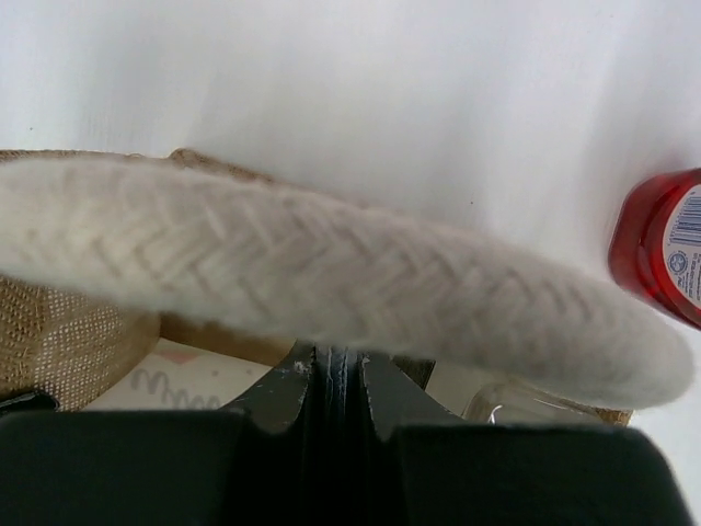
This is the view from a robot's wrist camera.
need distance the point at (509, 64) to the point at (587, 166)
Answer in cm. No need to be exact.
8 cm
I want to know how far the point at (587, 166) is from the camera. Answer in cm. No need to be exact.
27 cm
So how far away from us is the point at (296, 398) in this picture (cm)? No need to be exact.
8 cm
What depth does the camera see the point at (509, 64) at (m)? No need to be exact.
0.26 m
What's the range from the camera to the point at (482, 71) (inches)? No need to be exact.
10 in
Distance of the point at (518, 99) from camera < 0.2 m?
No
